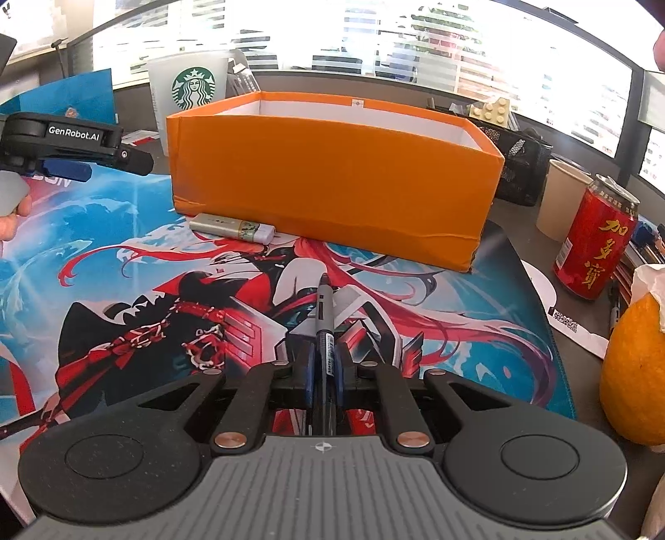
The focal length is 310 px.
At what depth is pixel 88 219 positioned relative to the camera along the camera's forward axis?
0.933 ft

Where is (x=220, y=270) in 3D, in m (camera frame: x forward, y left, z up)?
(0.228, 0.076, 0.004)

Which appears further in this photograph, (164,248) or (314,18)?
(314,18)

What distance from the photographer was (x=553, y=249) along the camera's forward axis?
0.983ft

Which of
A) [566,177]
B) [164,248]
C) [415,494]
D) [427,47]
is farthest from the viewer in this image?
[427,47]

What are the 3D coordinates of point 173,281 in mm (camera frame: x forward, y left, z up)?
(215, 110, -4)

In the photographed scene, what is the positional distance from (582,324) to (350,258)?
220 millimetres

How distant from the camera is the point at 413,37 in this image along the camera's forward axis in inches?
39.52

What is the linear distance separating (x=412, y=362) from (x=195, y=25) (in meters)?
1.39

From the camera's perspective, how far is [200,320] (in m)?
0.19

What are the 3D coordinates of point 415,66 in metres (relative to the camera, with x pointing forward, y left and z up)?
(1.084, -0.412, 0.911)

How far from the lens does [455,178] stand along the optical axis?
0.647 ft

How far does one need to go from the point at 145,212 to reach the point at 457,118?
0.39m

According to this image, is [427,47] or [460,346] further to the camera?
[427,47]

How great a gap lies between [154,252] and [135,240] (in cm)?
3.6

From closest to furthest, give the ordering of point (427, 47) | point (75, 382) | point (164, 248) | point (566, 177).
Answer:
point (75, 382) → point (164, 248) → point (566, 177) → point (427, 47)

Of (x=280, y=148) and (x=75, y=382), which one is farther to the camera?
(x=280, y=148)

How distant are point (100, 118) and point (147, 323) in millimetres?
583

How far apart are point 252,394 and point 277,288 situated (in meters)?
0.14

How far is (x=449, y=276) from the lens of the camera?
0.24 metres

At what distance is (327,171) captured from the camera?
0.22 m

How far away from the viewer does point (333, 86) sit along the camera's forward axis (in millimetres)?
478

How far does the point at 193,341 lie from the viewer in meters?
0.17
